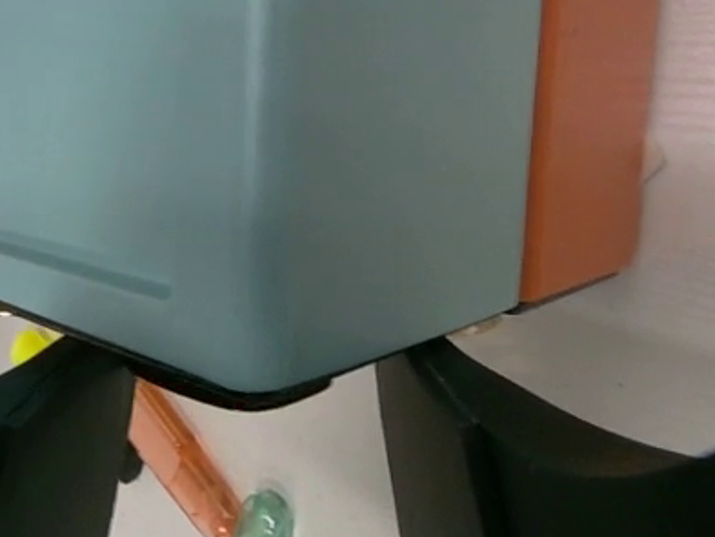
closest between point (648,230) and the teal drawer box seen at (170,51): The teal drawer box seen at (170,51).
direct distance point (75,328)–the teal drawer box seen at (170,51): 4.3 cm.
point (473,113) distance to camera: 11.0 cm.
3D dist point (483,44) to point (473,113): 1.1 cm.
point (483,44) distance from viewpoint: 11.0 cm.
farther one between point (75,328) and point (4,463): Point (75,328).
